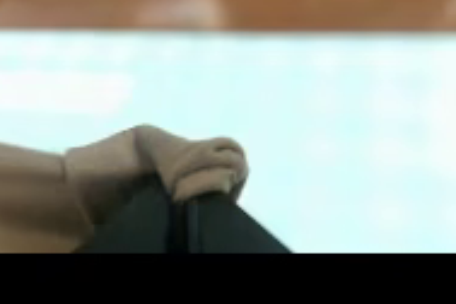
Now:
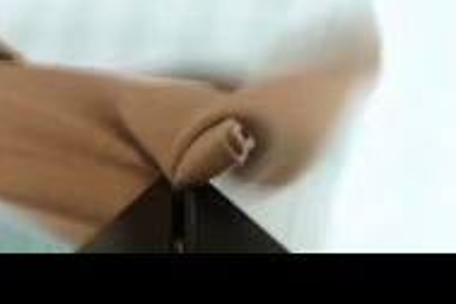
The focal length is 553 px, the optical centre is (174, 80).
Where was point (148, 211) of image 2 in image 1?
on the gripper
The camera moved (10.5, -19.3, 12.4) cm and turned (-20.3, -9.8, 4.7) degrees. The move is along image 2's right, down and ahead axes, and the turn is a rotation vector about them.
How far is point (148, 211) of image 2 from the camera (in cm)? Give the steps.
Match in image 1: it moves with the camera, so can't triangulate
Estimated depth ≈ 15.7 cm
